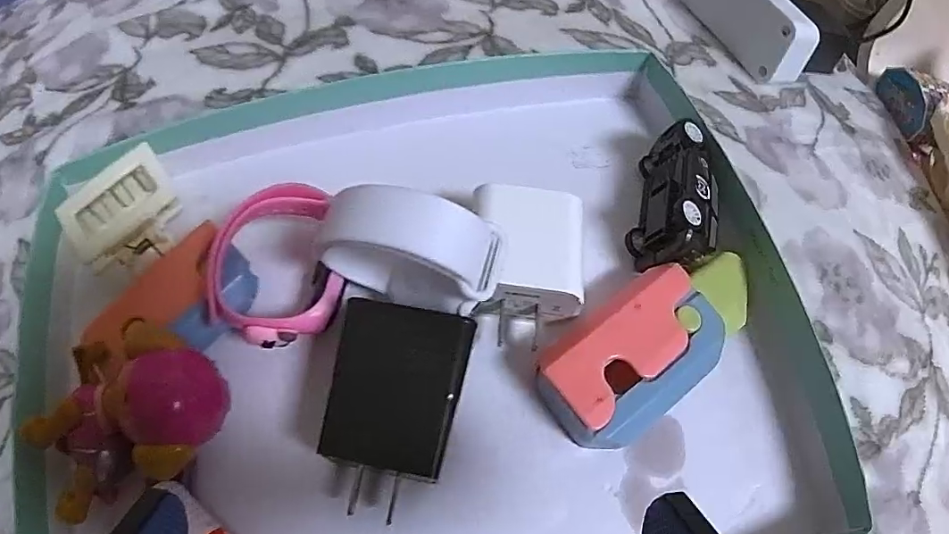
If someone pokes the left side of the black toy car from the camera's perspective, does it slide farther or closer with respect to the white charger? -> Farther
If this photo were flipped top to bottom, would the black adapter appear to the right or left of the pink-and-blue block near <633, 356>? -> Left
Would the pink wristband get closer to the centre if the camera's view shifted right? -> No
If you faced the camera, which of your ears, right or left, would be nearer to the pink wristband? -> Right
